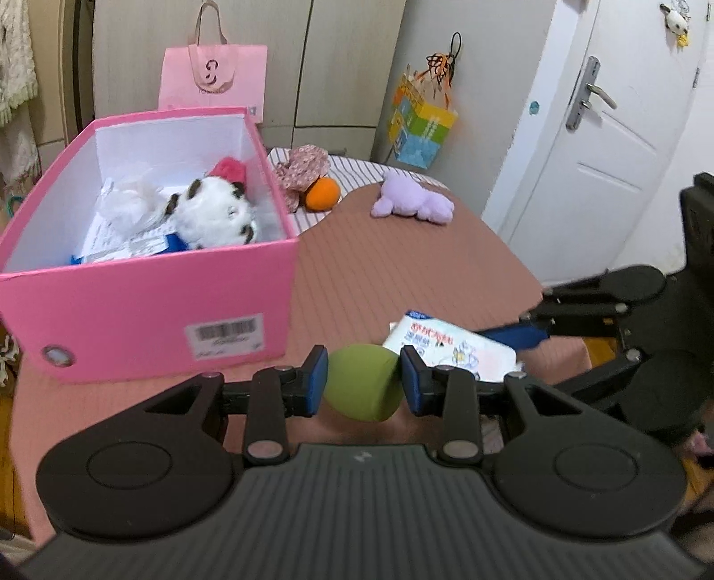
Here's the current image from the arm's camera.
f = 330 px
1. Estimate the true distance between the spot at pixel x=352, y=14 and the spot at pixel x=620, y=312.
About 116.3cm.
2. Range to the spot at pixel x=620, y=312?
About 14.3cm.
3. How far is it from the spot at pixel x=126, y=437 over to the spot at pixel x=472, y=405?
About 8.3cm.
